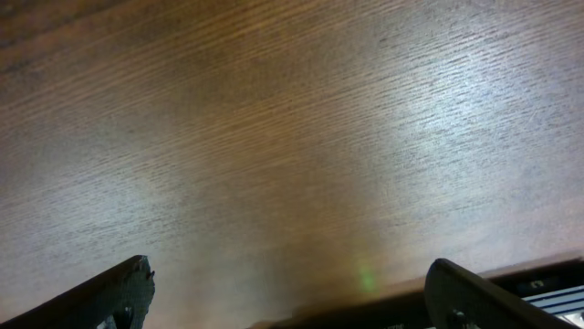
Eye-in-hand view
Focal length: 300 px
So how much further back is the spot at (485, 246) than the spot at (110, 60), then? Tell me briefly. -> 10.7 centimetres.
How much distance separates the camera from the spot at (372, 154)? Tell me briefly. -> 18.3 centimetres or so.
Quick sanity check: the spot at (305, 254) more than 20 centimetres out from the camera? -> Yes.
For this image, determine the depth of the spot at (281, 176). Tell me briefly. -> 19.0 centimetres.
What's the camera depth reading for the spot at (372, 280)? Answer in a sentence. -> It's about 27.0 centimetres away.
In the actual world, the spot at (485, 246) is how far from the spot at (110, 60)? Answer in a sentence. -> That's roughly 29.8 centimetres.
